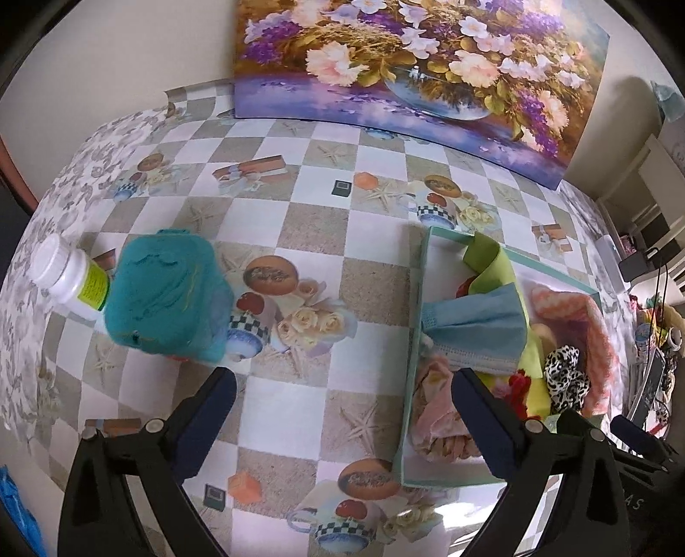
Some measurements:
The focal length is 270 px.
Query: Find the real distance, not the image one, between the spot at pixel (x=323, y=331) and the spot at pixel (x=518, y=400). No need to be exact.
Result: About 16 cm
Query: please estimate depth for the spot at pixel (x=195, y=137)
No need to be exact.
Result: About 33 cm
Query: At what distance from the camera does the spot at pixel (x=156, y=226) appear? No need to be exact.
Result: About 25 cm
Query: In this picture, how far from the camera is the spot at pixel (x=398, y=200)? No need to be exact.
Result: About 30 cm
